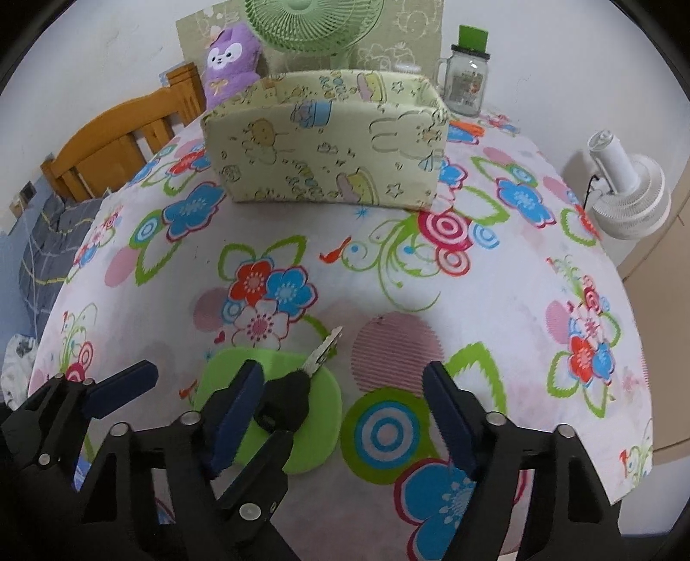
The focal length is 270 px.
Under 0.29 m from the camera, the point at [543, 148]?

no

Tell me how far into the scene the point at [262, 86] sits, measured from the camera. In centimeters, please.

22.9 cm

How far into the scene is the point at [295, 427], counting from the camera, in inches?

5.0 in

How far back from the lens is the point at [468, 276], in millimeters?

185 mm

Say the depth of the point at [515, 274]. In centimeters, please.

18.5 cm

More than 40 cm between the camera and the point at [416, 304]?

no

